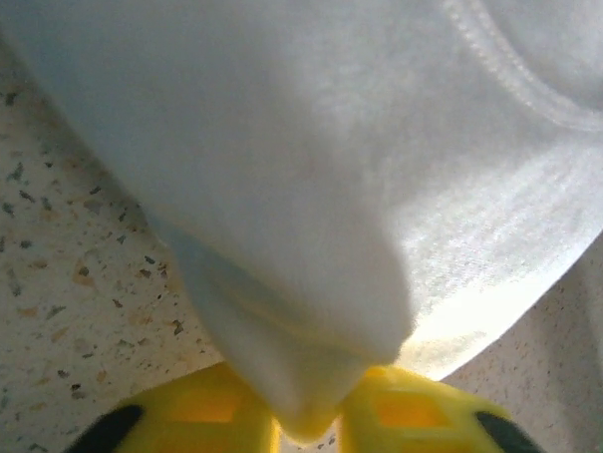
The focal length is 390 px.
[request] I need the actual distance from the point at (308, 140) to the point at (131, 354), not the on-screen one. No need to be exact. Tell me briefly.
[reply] roughly 0.06 m
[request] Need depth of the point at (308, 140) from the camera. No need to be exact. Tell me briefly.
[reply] It's 0.09 m away.
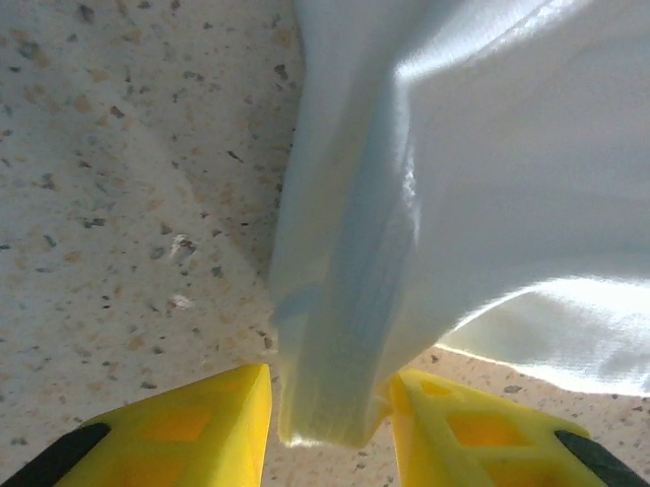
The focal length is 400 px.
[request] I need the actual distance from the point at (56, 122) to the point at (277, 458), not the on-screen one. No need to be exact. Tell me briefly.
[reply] roughly 0.10 m
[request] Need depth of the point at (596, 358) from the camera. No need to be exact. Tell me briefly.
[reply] It's 0.10 m away.
